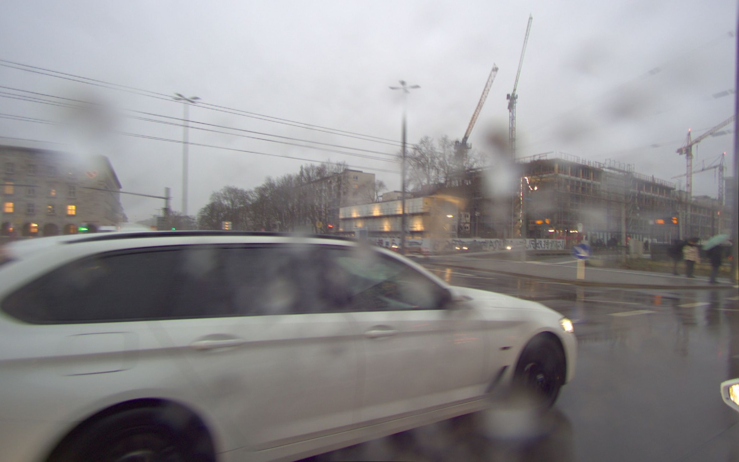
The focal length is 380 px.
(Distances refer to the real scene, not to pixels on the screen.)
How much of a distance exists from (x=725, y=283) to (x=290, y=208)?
4748cm

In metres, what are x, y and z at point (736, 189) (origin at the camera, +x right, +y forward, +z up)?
(14.37, 14.94, 1.69)

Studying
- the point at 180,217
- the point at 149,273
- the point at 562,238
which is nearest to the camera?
the point at 149,273

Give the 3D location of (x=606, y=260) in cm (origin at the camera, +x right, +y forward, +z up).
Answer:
(830, 1343, -89)

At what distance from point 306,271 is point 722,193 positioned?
19.6m

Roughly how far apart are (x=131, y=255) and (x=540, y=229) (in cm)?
1462

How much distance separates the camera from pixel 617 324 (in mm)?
13004

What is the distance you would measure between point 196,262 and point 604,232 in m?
14.6

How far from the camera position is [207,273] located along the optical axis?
221 centimetres

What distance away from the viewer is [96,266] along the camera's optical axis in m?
1.98

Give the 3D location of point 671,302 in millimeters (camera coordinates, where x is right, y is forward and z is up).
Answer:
(14266, 18051, -3115)

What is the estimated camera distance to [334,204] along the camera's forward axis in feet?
154

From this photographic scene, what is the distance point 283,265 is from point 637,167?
1427 centimetres

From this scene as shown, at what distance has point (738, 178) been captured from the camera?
1497 centimetres

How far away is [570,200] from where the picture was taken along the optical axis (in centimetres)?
1399

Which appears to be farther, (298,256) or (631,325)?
(631,325)

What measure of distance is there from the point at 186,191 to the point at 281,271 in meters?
36.7

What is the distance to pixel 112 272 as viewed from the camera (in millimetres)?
1940

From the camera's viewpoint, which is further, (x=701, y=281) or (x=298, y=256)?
(x=701, y=281)

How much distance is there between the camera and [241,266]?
7.44ft

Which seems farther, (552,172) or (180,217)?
(180,217)

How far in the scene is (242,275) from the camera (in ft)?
8.71

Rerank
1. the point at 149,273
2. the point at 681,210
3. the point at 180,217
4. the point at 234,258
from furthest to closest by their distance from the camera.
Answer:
the point at 180,217 > the point at 681,210 > the point at 234,258 > the point at 149,273
